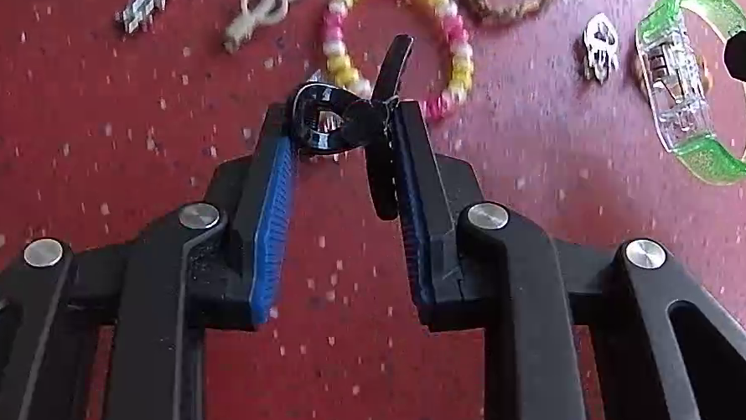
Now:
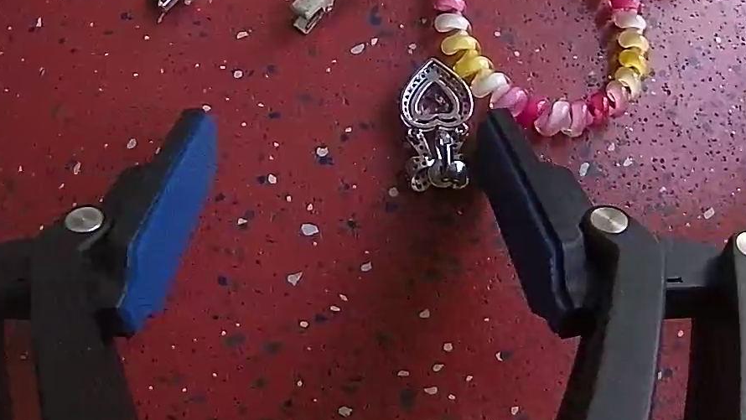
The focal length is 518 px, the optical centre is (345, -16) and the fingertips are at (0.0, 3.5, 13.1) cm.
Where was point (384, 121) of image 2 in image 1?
[286, 114]
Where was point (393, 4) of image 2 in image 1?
[293, 32]
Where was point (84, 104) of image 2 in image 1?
[67, 102]
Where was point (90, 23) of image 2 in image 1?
[67, 39]
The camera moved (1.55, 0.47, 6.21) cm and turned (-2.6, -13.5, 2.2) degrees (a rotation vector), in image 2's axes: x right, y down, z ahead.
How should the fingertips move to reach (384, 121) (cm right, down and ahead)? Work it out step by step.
Match in image 1: (286, 114)
Lens distortion: small
Without the rotation = (286, 114) rotated by (2.6, 13.5, -2.2) degrees = (413, 89)
Disparity in y = 89 - 121 = -32 px
Pixels from centre = 89 - (-16) = 105 px
Depth = (focal length * move down - pixels from centre * move ahead) / disparity = (518 * 0.47 - 105 * 6.21) / (-32) = (243.46 - 652.05) / (-32) = -408.59 / (-32) = 12.8 cm
Right of the camera = (x - centre x) * depth / focal length = (384 - 345) * 12.8 / 518 = 1.0 cm
Down from the camera = (y - centre y) * depth / focal length = (121 - (-16)) * 12.8 / 518 = 3.4 cm
Offset = (right, down, depth) - fingertips = (1.0, 3.4, 12.8) - (0.0, 3.5, 13.1) = (1.0, -0.1, -0.3) cm
Would the fingertips close on that exact spot? yes
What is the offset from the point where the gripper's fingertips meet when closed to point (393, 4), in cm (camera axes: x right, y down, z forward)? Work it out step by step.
Match in image 1: (293, 32)
Lens distortion: small
Without the rotation = (293, 32) rotated by (2.6, 13.5, -2.2) degrees = (417, 8)
Disparity in x = 417 - 393 = 24 px
Pixels from centre = 417 - 345 = 72 px
Depth = (focal length * move right - pixels from centre * move ahead) / disparity = (518 * 1.55 - 72 * 6.21) / 24 = (802.9 - 447.12) / 24 = 355.78 / 24 = 14.8 cm
Right of the camera = (x - centre x) * depth / focal length = (393 - 345) * 14.8 / 518 = 1.4 cm
Down from the camera = (y - centre y) * depth / focal length = (4 - (-16)) * 14.8 / 518 = 0.6 cm
Offset = (right, down, depth) - fingertips = (1.4, 0.6, 14.8) - (0.0, 3.5, 13.1) = (1.4, -2.9, 1.7) cm
Would the fingertips close on that exact spot? no
